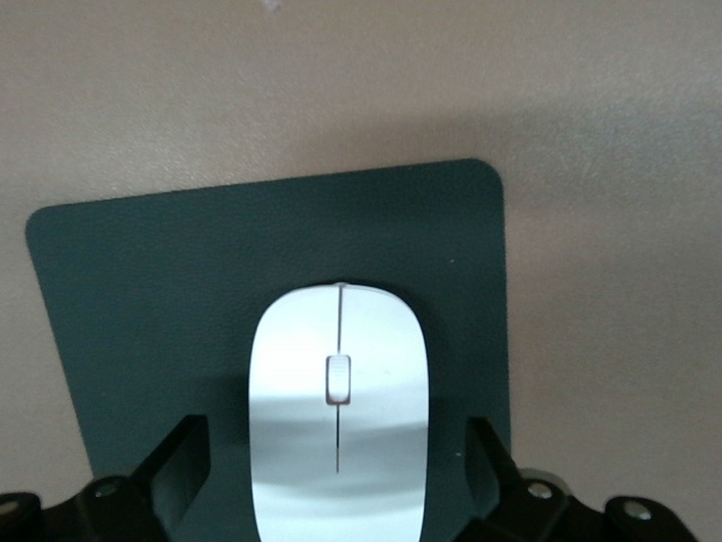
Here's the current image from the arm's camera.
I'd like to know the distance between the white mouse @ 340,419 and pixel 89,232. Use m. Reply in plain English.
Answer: They're about 0.107 m apart.
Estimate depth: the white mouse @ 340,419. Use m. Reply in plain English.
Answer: It's about 0.136 m away.
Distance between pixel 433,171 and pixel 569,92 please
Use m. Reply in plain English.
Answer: About 0.049 m apart.
